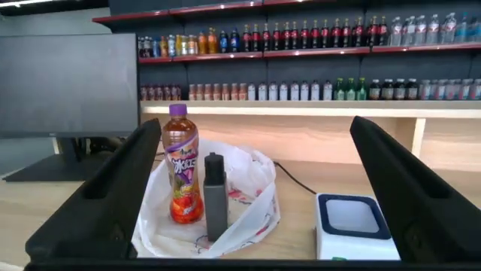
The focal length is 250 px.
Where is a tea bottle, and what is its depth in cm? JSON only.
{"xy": [183, 177], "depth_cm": 42.0}
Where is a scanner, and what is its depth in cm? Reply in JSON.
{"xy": [350, 222], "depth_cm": 33.9}
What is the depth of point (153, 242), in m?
0.385
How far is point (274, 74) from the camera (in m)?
1.952
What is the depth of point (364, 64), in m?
1.665
